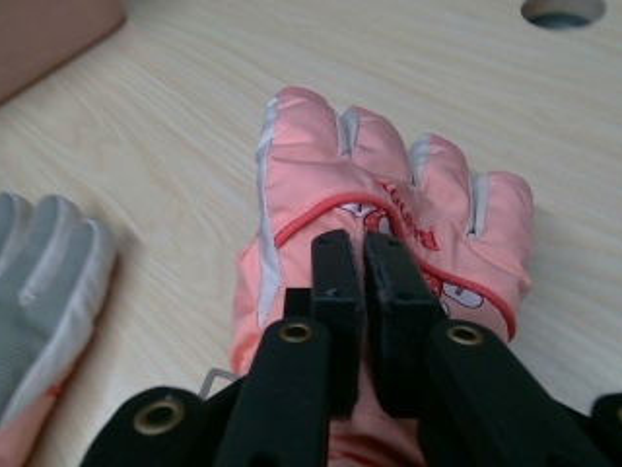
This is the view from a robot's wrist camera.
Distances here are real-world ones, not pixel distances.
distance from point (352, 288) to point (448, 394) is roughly 2.4 centimetres
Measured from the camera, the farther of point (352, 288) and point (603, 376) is point (603, 376).
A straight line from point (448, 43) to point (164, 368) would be 26.0 centimetres long.
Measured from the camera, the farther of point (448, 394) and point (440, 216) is point (440, 216).
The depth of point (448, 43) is 27.8 centimetres.
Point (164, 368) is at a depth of 19.7 centimetres.
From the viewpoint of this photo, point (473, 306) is 10.8 centimetres away.
